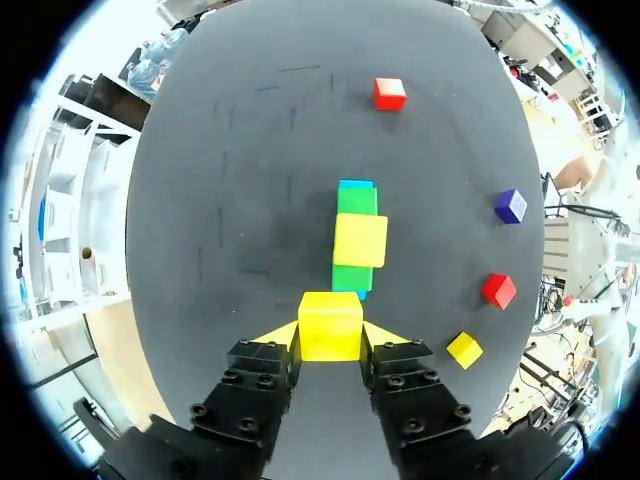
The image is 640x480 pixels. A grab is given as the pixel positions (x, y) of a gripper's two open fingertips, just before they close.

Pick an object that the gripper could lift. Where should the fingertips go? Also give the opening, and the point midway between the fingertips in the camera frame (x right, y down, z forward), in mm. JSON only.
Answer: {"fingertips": [[365, 98], [407, 100]], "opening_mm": 53, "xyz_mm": [68, -173, 199]}

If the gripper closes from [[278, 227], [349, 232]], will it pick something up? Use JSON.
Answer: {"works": false, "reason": "finger_hits_object"}

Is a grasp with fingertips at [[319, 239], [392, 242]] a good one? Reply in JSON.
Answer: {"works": true}

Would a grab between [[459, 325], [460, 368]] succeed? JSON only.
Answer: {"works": true}

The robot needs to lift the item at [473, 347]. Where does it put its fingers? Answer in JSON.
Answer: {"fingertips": [[446, 362], [476, 333]]}

